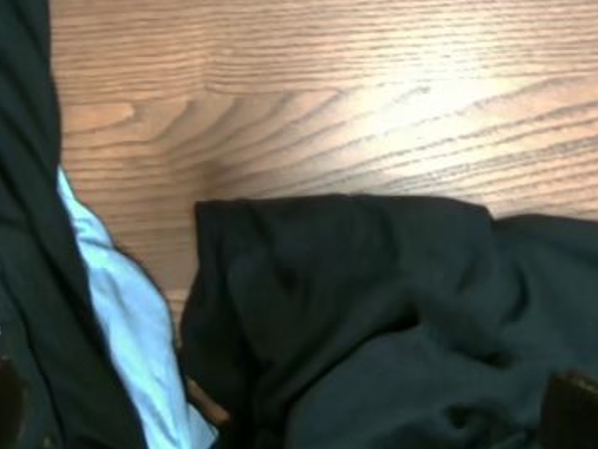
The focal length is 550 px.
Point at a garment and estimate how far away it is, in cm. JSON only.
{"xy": [133, 310], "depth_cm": 35.1}
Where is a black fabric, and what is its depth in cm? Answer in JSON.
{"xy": [389, 317], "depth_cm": 35.0}
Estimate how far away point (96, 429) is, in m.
0.34
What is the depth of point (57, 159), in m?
0.35
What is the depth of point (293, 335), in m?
0.35
